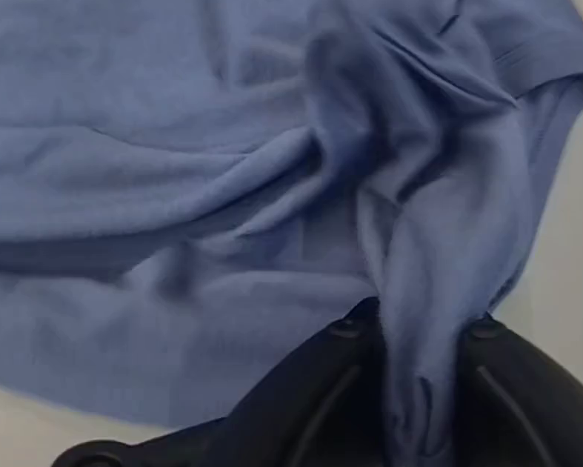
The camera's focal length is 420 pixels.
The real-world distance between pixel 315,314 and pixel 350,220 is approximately 3 cm.
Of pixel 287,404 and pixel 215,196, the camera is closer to pixel 287,404.
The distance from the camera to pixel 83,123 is 17 cm.
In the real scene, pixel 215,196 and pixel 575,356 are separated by 14 cm, point to point.
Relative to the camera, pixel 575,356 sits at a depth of 13 cm.
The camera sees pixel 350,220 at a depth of 14 cm.
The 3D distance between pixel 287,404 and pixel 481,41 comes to 14 cm.
